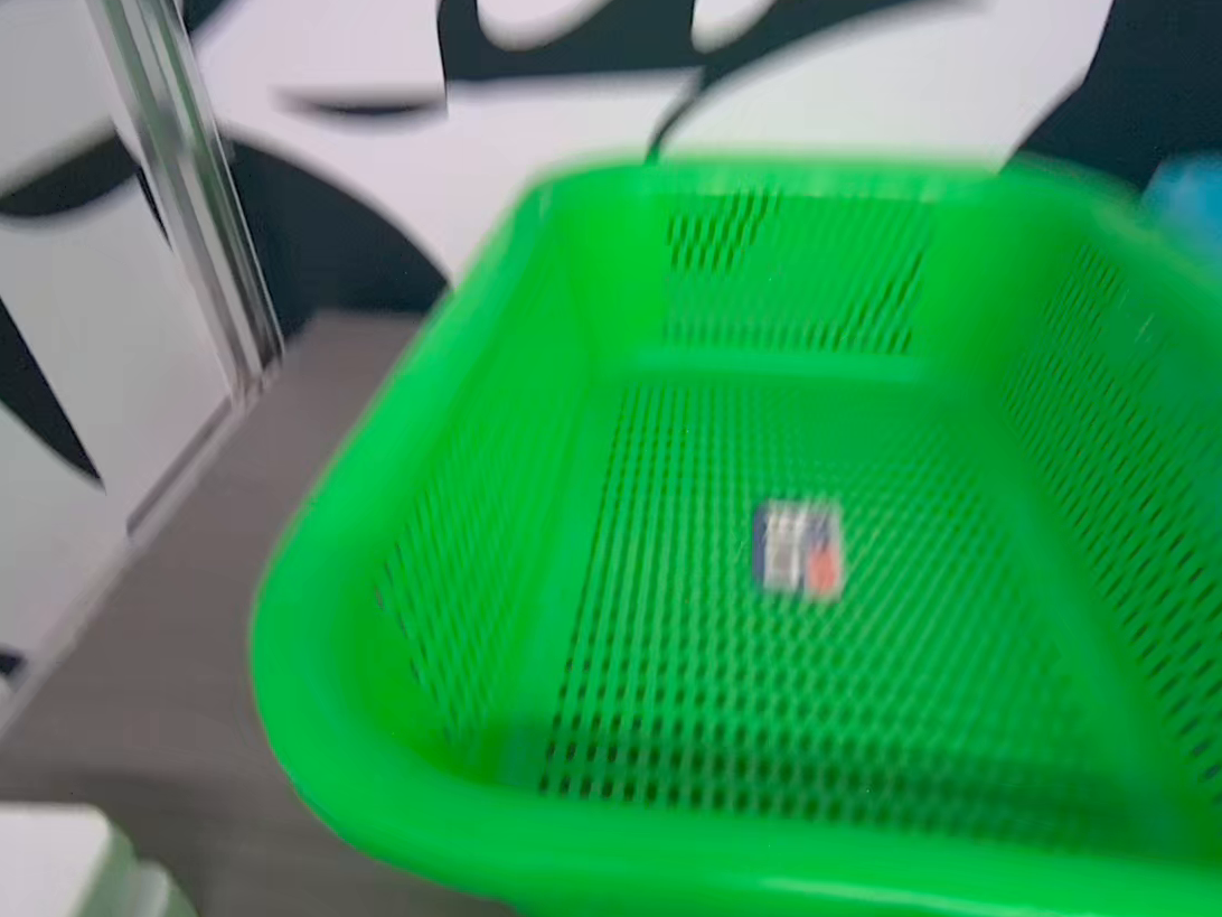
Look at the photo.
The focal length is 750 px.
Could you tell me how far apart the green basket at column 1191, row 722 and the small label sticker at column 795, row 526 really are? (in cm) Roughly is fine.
Approx. 14 cm
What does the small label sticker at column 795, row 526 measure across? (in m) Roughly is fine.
Approx. 0.04 m
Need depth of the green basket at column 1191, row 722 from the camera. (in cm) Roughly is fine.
Approx. 22 cm
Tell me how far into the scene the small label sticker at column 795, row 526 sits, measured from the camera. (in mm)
Approx. 318 mm
